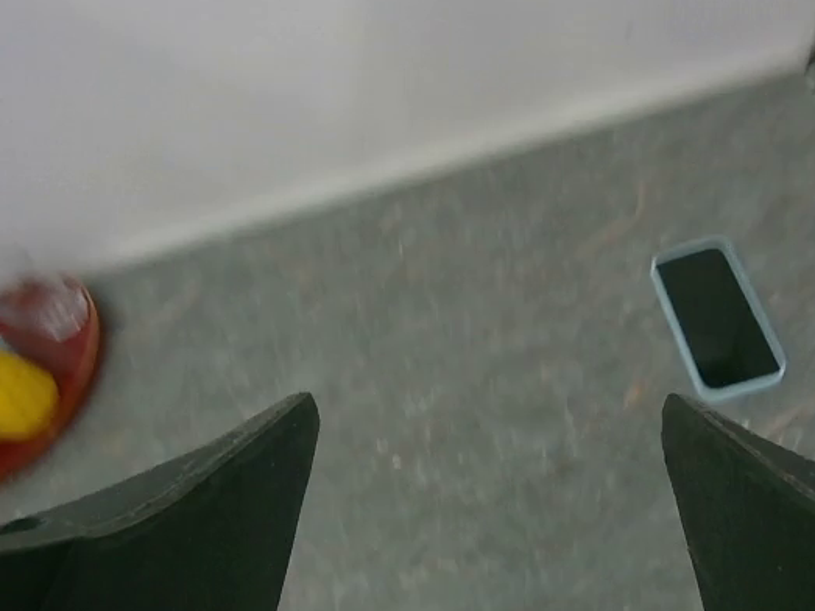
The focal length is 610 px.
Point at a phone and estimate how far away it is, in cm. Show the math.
Location: (728, 346)
Edge pixels: (676, 338), (757, 301)
Span in the image = √((757 - 676)² + (338 - 301)²) = 89 px
Physical span ≈ 8.1 cm
Distance = focal length × physical span / span in the image = 610 × 8.1 / 89 = 55.5 cm
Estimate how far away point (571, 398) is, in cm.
56.4
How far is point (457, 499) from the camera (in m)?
0.549
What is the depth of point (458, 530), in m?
0.535
